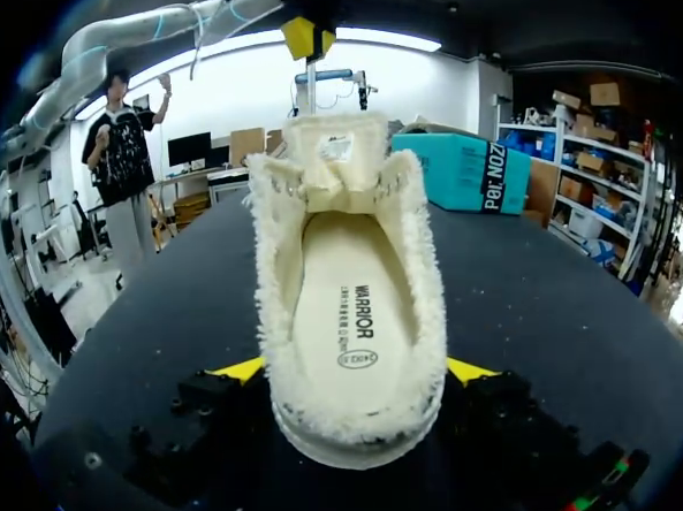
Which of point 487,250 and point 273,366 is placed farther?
point 487,250

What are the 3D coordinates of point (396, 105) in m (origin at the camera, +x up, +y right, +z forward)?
(2.086, 0.733, 2.814)

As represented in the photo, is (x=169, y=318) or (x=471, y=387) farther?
(x=169, y=318)

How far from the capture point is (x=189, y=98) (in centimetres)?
228.9

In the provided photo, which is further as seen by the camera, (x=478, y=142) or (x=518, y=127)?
(x=518, y=127)

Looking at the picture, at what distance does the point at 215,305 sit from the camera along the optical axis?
0.170 metres

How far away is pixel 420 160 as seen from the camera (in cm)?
49.1

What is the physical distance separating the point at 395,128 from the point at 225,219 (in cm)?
298.6

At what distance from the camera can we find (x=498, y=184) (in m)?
0.399

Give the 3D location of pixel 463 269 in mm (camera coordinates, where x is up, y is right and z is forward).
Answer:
(-13, 121, 219)

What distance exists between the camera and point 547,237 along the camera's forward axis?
1.085 ft

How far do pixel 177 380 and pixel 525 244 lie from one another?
0.429 meters

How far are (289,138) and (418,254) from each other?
13.0 centimetres

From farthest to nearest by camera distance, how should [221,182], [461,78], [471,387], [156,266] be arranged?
[461,78] > [221,182] > [156,266] > [471,387]

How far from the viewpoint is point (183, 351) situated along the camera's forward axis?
0.124 metres

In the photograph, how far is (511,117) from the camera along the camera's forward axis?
2.712m

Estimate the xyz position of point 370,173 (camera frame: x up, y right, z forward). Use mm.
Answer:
(58, 20, 162)

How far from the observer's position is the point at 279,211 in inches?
4.56

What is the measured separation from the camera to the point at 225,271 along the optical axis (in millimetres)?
219

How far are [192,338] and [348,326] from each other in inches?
4.34

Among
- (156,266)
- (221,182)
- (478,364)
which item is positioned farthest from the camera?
(221,182)

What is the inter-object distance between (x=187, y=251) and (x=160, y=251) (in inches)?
2.17
